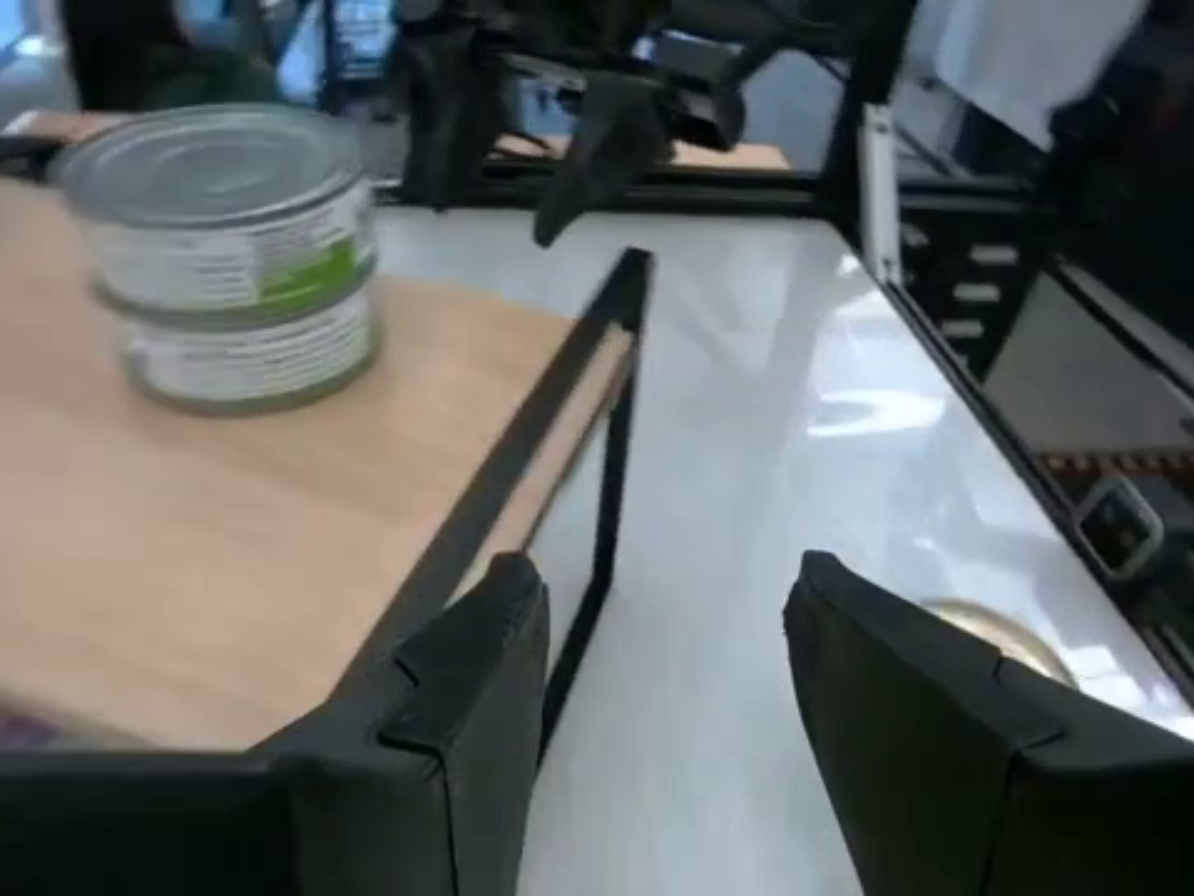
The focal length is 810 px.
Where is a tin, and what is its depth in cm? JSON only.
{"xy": [215, 190], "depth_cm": 22.4}
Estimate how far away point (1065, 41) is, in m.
2.46
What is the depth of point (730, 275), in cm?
65.5
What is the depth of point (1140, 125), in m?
0.71
